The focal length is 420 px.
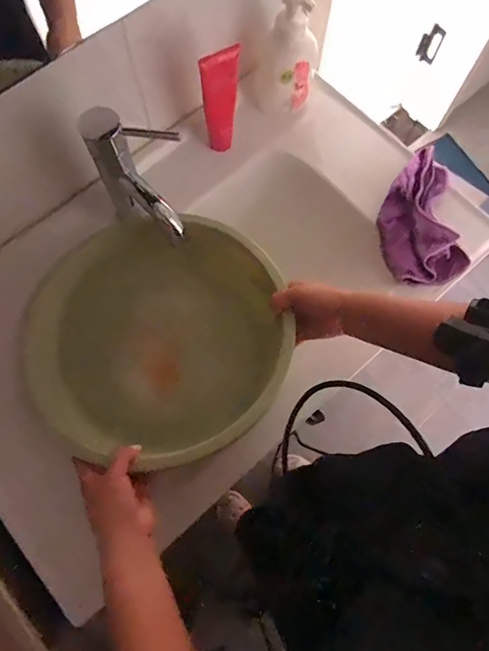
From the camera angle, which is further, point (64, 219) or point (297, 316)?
point (64, 219)

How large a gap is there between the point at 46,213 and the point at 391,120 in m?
1.554

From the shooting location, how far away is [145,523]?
0.409 meters

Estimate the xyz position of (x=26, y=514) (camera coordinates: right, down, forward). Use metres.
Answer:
(-0.276, 0.240, 0.515)

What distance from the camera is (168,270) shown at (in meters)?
0.575

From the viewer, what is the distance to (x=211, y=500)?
0.448 m

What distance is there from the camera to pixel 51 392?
0.564 m

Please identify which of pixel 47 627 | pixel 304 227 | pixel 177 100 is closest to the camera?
pixel 47 627

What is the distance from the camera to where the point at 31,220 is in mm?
561

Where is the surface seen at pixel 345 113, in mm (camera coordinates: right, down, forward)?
(161, -338, 678)

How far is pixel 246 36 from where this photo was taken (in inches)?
24.56

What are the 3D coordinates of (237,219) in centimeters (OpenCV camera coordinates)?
(-1.4, -20.7, 82.0)

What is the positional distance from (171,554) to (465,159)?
175.0 cm

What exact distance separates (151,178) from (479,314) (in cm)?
61.2

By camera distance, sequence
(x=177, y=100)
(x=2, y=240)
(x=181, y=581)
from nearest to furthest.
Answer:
(x=181, y=581), (x=2, y=240), (x=177, y=100)

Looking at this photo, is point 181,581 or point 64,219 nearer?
point 181,581

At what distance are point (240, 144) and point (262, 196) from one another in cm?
9.9

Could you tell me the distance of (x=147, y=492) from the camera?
42.8 cm

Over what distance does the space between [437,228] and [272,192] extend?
11.44 inches

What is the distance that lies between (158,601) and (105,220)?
1.592 feet

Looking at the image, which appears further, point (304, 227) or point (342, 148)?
point (304, 227)

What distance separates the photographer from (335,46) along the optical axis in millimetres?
1542

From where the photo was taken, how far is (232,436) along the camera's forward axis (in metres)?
0.446
